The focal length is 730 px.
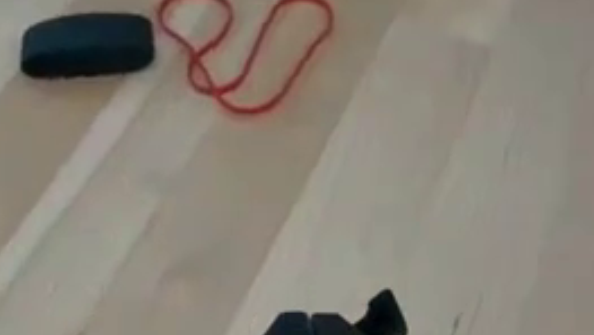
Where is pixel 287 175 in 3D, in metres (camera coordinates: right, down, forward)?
(-0.004, 0.004, 0.300)

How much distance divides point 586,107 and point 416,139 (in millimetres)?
75

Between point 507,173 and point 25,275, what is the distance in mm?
195

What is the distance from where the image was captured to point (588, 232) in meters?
0.294

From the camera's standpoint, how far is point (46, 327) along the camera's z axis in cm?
25.8

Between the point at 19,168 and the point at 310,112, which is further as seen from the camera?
the point at 310,112

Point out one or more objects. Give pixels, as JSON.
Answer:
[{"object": "red band", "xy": [258, 44]}]

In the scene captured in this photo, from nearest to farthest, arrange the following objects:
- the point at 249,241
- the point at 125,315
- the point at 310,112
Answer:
the point at 125,315 < the point at 249,241 < the point at 310,112

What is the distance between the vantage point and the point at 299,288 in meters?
0.273

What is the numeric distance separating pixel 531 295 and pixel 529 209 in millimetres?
37

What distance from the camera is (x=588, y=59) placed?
0.342 m

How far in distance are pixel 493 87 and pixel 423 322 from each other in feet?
0.379

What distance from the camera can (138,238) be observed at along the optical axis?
27.9 cm

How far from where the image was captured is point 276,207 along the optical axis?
11.48 inches

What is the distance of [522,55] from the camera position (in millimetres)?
340

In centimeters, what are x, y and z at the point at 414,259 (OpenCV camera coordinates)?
(4.4, 3.5, 28.3)

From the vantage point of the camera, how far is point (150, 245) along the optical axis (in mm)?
279

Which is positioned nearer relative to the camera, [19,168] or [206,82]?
[19,168]
